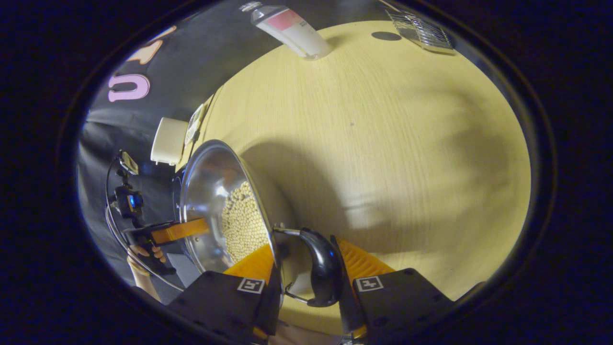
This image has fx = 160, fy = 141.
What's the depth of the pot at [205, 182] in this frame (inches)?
It's 9.2 inches away.
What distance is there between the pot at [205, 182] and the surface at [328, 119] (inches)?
Approximately 9.3 inches.
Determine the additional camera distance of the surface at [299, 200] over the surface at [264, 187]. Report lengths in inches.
Roughly 2.1 inches.
